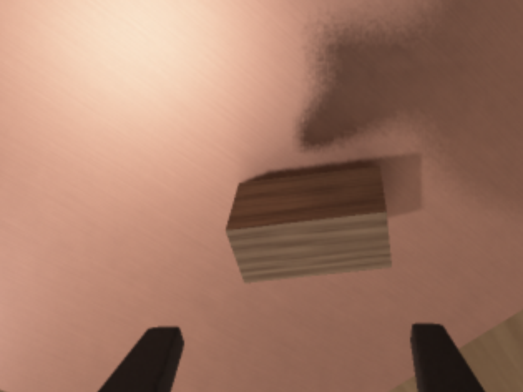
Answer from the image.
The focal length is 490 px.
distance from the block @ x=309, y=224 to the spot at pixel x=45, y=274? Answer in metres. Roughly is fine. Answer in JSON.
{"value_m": 0.12}
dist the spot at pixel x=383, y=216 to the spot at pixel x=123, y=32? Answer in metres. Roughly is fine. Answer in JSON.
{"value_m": 0.09}
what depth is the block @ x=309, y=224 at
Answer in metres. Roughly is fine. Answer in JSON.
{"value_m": 0.14}
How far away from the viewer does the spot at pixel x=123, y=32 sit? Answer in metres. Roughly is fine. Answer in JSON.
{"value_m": 0.15}
